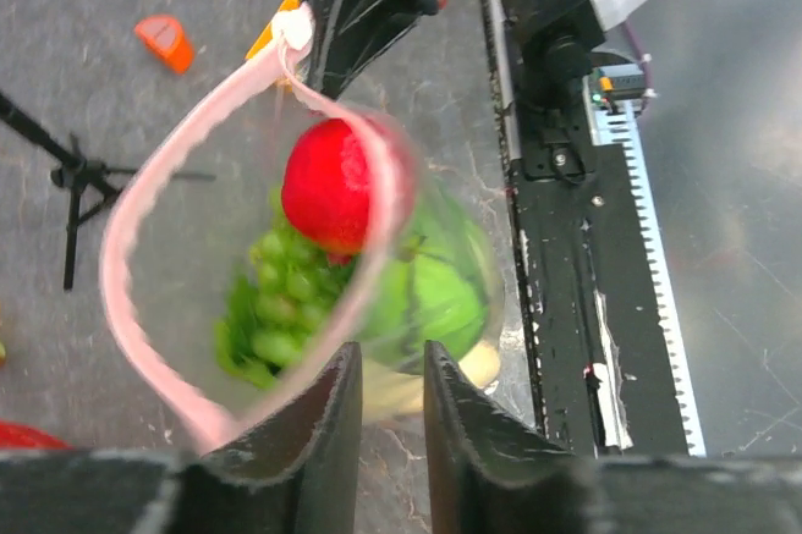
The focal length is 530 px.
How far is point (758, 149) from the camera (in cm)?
50.8
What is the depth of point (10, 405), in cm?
50.4
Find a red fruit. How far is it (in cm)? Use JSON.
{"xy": [327, 186], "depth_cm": 25.7}
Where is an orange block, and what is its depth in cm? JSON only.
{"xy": [161, 33], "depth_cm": 58.8}
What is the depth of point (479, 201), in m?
0.52
